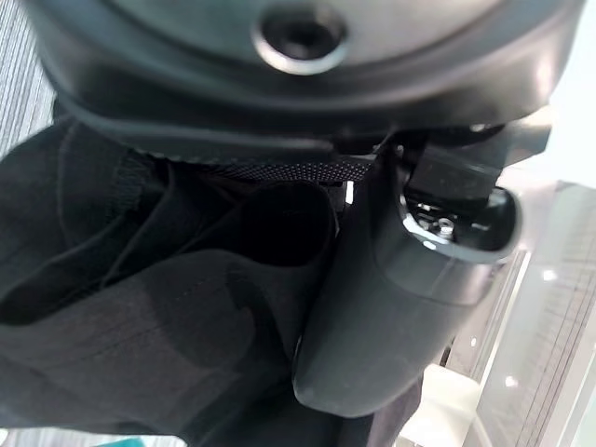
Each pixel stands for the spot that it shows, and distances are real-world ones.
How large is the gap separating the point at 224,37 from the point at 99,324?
0.250 feet

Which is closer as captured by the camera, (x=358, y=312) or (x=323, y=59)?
(x=323, y=59)

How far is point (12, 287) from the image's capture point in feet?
0.250

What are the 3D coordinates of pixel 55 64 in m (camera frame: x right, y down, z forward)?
(-0.042, -0.028, 0.045)

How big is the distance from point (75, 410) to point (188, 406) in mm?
32

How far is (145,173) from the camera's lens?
7.6 cm

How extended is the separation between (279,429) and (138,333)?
54 millimetres

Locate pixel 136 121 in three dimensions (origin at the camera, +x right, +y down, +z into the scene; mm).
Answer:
(-33, -21, 52)

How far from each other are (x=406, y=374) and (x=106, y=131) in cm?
8.8

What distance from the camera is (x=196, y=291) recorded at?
7.5 centimetres

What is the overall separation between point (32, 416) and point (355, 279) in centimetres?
10.4

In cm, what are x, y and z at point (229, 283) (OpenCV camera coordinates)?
(-2.2, 1.3, 7.6)

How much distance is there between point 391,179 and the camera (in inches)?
2.30

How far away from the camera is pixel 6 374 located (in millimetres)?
79

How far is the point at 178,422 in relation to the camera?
9.0 centimetres

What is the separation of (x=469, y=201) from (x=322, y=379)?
5.7cm

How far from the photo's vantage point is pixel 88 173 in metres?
0.077

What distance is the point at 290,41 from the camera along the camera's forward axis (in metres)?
0.042

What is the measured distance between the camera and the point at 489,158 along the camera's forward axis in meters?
0.055

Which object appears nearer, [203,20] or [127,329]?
[203,20]

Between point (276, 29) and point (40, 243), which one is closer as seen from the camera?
point (276, 29)
